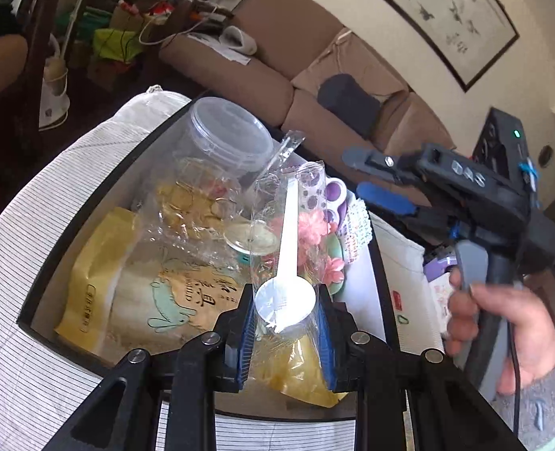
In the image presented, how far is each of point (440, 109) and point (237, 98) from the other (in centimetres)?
160.9

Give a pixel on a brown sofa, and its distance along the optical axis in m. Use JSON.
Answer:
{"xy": [287, 50], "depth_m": 1.118}

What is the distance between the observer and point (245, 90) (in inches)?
33.02

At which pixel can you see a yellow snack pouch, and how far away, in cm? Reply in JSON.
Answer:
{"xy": [135, 286], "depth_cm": 11.5}

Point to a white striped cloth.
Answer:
(3,330)

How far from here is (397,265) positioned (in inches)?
22.67

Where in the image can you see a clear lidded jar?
(227,138)

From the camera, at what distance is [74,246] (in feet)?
0.33

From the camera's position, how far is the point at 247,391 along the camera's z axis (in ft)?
0.43

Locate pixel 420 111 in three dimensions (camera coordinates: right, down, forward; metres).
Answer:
(0.941, -0.762, 1.304)

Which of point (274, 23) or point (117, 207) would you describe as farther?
point (274, 23)

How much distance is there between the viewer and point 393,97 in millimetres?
1308

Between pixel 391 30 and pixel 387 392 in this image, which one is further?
pixel 391 30

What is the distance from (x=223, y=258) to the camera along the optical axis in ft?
0.60

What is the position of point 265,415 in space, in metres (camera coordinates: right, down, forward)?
(-0.007, 0.100, 0.101)

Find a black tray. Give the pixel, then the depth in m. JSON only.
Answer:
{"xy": [86, 209], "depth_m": 0.112}

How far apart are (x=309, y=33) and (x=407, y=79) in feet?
2.63

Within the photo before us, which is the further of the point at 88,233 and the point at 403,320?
the point at 403,320

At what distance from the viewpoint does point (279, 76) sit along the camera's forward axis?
1.13m

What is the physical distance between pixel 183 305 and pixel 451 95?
216.4 cm

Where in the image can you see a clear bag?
(287,266)

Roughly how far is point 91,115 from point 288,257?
112.3 cm

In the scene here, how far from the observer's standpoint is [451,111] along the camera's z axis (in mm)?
1456
